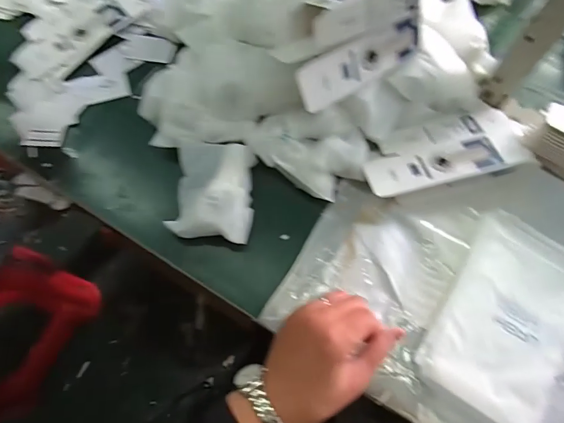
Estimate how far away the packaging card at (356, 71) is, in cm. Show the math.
Endpoints: (299, 93), (417, 36)
True span ≈ 14.5 cm
Span in the image = sqrt((417 - 299)^2 + (93 - 36)^2) = 131 px
Focal length ≈ 380 px
Distance from the camera = focal length * true span / span in the image = 380 * 14.5 / 131 = 42.1 cm
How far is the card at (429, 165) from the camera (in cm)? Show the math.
Endpoints: (367, 182), (521, 144)
True span ≈ 19.0 cm
Span in the image = sqrt((521 - 367)^2 + (182 - 144)^2) = 159 px
Distance from the camera = focal length * true span / span in the image = 380 * 19.0 / 159 = 45.4 cm
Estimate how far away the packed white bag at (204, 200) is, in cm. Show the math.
Endpoints: (236, 143), (236, 244)
True span ≈ 11.9 cm
Span in the image = 244 - 143 = 101 px
Distance from the camera = focal length * true span / span in the image = 380 * 11.9 / 101 = 44.8 cm
